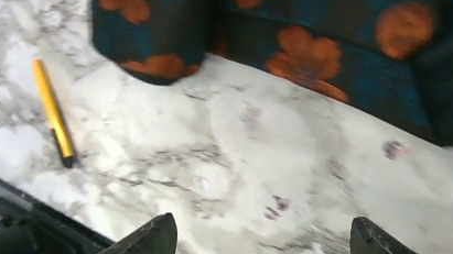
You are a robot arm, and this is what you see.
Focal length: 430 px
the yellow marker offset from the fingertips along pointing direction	191 millimetres
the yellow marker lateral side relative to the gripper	left
